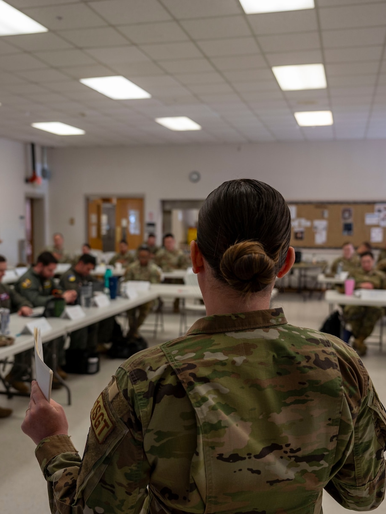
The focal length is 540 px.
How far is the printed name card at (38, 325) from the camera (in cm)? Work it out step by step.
Endpoints: (25, 325), (52, 328)
Physical span ≈ 20.9 cm
Span in the image = √((52 − 25)² + (328 − 325)²) = 27 px
Depth = focal length × physical span / span in the image = 540 × 20.9 / 27 = 418.0 cm
